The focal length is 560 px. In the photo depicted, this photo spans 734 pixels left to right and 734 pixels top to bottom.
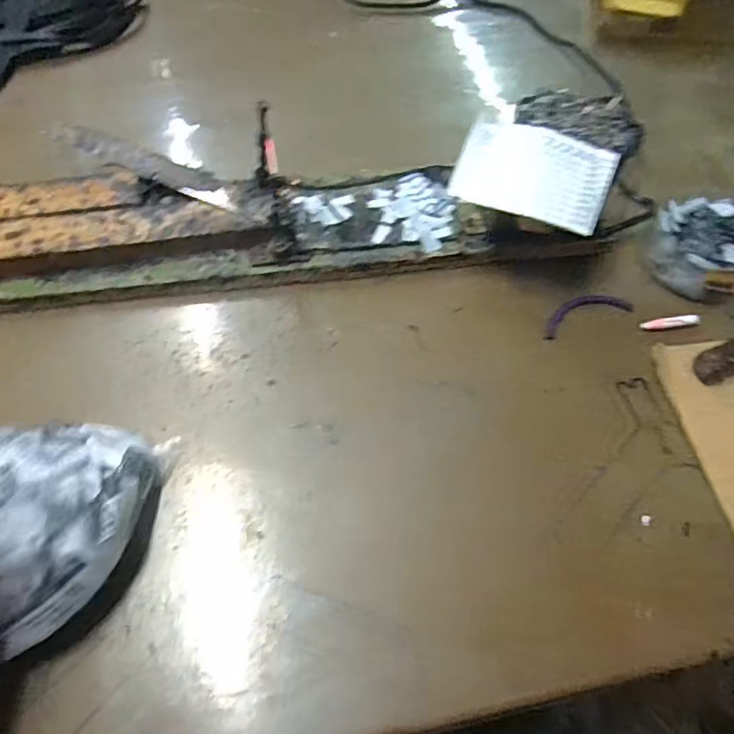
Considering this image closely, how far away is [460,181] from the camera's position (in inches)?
16.68

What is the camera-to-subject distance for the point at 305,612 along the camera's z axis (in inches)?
13.94

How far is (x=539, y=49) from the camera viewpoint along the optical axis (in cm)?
65.8

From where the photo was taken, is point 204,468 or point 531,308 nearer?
point 204,468

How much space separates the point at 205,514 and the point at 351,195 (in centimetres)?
29.8

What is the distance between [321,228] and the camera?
481 mm

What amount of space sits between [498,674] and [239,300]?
32.7cm

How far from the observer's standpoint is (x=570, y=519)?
39.8cm

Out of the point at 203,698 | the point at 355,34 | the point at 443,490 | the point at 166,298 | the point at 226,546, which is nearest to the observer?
the point at 203,698

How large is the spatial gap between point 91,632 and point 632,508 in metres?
0.37

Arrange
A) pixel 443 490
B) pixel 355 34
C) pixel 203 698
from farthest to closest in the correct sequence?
pixel 355 34, pixel 443 490, pixel 203 698

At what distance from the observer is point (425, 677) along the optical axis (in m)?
0.35

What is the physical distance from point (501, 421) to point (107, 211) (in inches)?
13.86

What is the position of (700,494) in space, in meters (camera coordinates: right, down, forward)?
(0.236, 0.090, 0.414)

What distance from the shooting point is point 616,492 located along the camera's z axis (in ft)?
1.34

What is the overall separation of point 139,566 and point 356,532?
0.468 feet

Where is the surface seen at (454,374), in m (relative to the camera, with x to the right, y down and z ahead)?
(0.069, 0.006, 0.451)

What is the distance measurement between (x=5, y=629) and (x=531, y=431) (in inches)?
14.07

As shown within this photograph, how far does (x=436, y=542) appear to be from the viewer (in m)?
0.39

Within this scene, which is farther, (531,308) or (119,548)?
(531,308)

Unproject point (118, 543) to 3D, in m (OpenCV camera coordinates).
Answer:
(-0.146, 0.104, 0.323)

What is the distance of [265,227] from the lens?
0.45m

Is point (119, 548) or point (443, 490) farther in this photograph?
point (443, 490)
